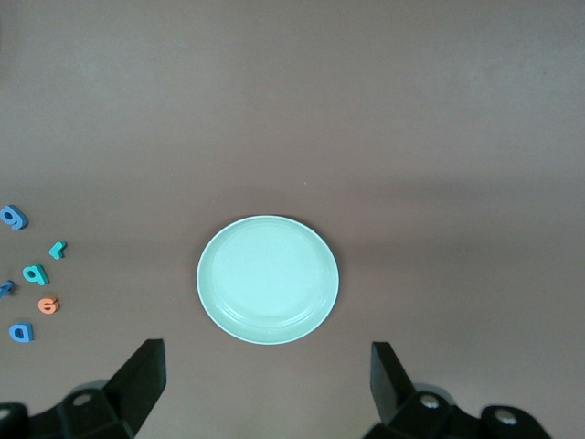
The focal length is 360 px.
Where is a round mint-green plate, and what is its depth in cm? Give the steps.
Pixel: (267, 270)
Endpoints: (196, 280), (338, 280)
Apparent size = 338 − 196 = 142 px
Real size ≈ 19.9 cm
Distance from the camera = focal length × real size / apparent size = 360 × 19.9 / 142 = 50.5 cm
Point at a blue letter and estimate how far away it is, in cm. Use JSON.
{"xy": [11, 215], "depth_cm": 49.3}
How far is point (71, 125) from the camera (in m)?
0.461
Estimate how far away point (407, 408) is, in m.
0.103
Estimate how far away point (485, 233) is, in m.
0.500
